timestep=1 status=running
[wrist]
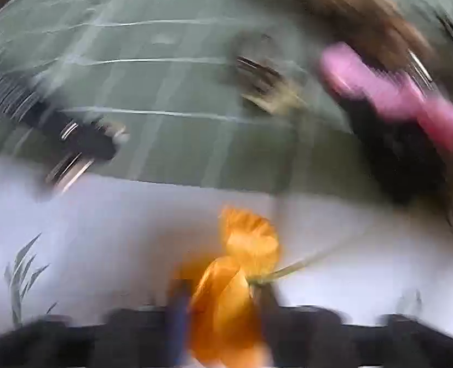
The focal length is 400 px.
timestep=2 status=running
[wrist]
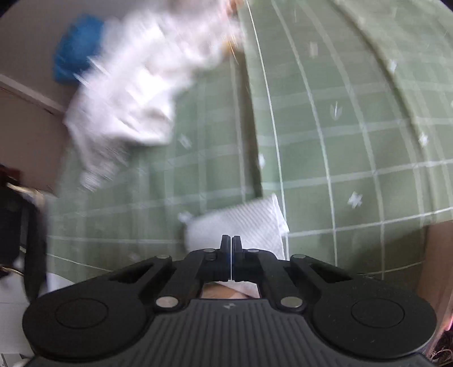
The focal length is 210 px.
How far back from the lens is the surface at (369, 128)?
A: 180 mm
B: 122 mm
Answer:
A
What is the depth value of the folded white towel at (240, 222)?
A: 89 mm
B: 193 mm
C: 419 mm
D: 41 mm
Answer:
B
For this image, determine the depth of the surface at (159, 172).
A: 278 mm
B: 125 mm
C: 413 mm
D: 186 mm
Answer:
A
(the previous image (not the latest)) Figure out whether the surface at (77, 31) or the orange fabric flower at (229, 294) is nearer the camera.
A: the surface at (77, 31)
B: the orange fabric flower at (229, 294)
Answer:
B
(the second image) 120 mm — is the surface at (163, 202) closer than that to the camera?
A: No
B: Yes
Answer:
A
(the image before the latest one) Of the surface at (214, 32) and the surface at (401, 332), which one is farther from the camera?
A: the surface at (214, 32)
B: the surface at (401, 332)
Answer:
A
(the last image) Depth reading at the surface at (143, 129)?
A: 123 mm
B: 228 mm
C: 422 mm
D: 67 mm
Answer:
B
